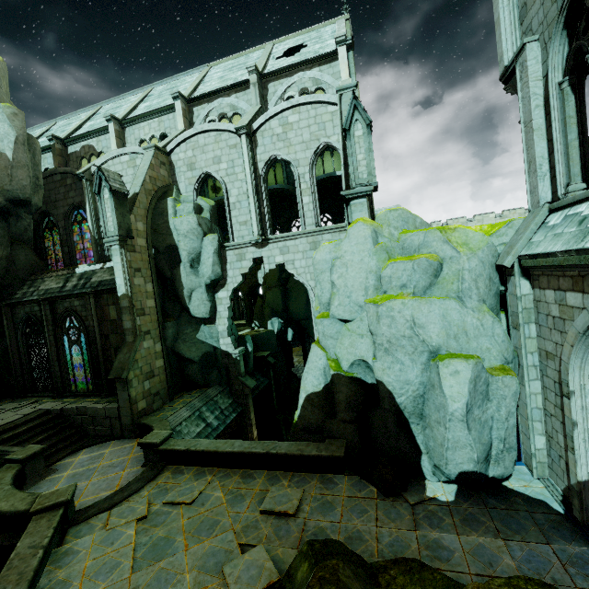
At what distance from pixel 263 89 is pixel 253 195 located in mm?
9104

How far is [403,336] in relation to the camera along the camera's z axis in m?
8.36

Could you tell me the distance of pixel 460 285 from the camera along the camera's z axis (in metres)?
8.23

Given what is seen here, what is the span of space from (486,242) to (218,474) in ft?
37.9

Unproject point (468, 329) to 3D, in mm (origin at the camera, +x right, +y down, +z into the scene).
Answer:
(4807, 951, 8117)

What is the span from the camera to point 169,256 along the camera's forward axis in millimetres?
17281

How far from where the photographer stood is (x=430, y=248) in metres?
9.11

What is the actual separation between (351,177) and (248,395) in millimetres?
13813

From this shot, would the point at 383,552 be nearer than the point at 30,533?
Yes

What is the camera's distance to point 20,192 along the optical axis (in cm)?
1728

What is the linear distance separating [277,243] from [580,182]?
1262cm

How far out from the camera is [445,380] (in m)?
7.46

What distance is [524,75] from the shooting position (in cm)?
797

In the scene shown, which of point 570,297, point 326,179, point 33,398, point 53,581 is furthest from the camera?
point 326,179

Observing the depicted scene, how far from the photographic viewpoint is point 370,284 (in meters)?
10.0

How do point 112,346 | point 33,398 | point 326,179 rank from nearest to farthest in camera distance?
point 112,346
point 33,398
point 326,179

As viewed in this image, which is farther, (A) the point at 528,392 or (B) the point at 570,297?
(A) the point at 528,392

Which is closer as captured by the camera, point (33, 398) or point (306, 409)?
point (306, 409)

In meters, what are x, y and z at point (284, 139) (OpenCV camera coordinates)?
(-0.55, -8.77, 16.66)

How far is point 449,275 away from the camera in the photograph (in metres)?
8.52

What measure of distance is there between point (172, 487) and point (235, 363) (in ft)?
27.5

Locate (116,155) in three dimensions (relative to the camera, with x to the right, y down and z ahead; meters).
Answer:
(-11.76, -9.15, 19.45)

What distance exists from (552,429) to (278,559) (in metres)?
7.67
